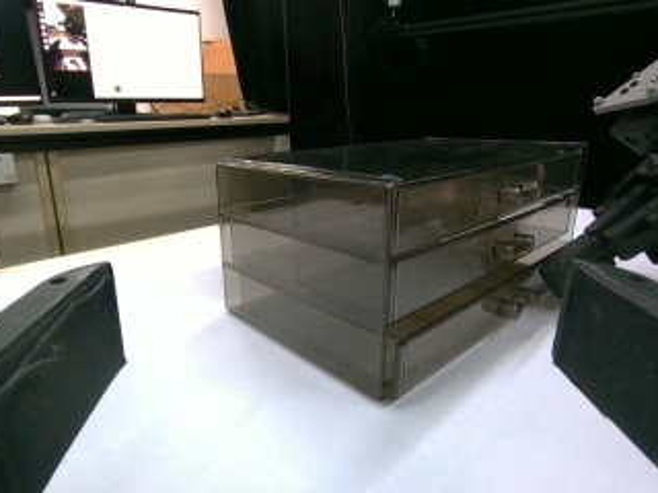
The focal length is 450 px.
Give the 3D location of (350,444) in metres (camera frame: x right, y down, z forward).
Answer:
(0.010, 0.092, 0.207)

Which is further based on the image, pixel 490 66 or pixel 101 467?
pixel 490 66

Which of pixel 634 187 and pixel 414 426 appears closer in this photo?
pixel 414 426

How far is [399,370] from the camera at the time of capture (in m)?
0.232

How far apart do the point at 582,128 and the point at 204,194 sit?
1.102 m

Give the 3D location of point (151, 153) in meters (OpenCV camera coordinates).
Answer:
(-0.551, -0.290, 1.338)

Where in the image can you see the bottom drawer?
[461,317]

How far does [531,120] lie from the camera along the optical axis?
1135mm

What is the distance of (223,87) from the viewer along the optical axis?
173.6cm

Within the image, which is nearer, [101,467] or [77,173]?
[101,467]

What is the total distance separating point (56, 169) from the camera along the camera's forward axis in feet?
3.821

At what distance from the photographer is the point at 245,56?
66.66 inches

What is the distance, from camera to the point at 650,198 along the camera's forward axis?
0.309m

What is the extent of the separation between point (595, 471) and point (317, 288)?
14.8 centimetres

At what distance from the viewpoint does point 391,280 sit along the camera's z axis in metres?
0.219

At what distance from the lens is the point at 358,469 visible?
0.635ft

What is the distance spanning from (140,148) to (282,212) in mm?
1220

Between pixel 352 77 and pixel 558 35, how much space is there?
24.02 inches
